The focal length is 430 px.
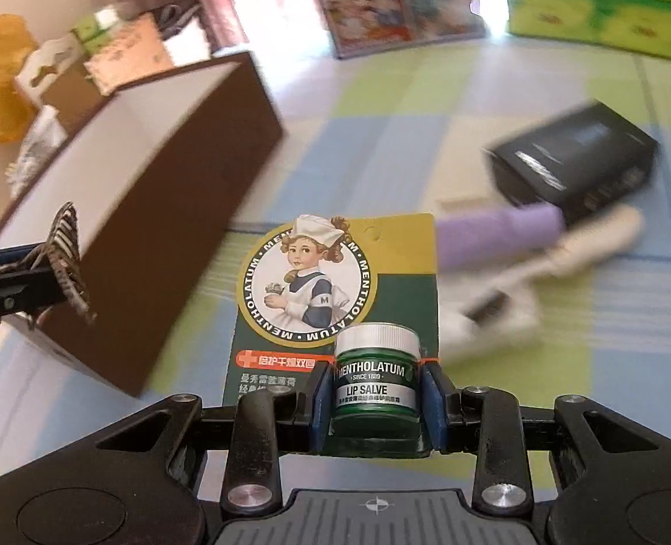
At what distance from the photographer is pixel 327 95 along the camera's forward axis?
52.8 cm

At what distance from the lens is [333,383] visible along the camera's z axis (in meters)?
0.12

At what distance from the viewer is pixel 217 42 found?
149.2 centimetres

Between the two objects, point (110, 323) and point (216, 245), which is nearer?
point (110, 323)

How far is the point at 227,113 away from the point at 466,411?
0.38 metres

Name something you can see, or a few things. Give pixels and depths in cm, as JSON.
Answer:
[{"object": "carded green lip-salve jar", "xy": [376, 376], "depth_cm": 11.0}]

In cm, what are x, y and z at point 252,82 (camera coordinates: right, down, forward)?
(-9.0, -19.9, 42.2)

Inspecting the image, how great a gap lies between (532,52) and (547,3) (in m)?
0.08

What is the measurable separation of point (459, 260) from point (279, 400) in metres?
0.21

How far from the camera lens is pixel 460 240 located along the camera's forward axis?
0.909 feet

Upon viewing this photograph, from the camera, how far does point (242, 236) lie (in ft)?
1.36

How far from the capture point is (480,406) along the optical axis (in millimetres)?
88

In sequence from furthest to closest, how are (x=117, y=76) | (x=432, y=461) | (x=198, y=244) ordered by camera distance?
1. (x=117, y=76)
2. (x=198, y=244)
3. (x=432, y=461)

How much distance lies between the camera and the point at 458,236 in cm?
27.9

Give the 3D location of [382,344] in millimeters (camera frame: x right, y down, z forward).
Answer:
(13, 19, 116)

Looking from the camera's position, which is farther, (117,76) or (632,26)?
(117,76)

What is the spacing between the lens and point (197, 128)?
365mm

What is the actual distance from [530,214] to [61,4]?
6.641 ft
